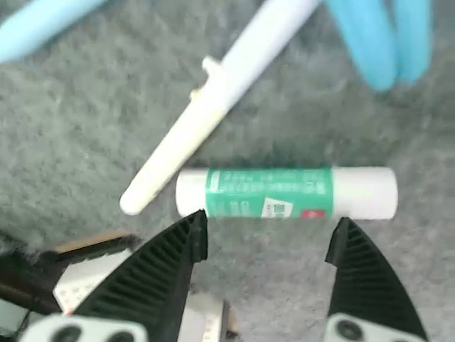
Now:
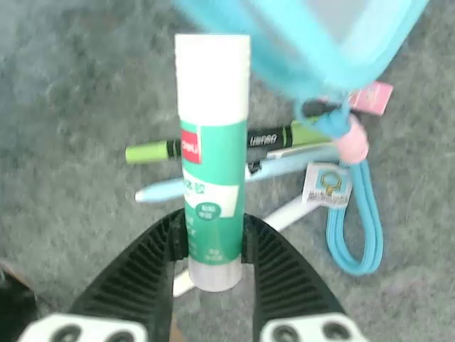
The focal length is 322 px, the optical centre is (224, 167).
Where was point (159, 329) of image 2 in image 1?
on the gripper
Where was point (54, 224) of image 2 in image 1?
out of view
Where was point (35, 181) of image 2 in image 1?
out of view
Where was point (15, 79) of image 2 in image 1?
out of view
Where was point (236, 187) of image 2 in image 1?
moved
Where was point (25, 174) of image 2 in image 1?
out of view
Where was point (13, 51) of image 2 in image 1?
out of view
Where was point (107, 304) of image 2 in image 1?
on the gripper
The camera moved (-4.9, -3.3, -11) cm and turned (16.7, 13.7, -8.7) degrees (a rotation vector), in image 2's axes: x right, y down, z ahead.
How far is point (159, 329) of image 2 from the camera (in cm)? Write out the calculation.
Same point in image 1: it moves with the camera, so can't triangulate
Depth by eye ≈ 8.2 cm
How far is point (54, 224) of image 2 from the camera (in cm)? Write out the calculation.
Same point in image 1: out of view, so can't triangulate
Depth by eye ≈ 22.2 cm
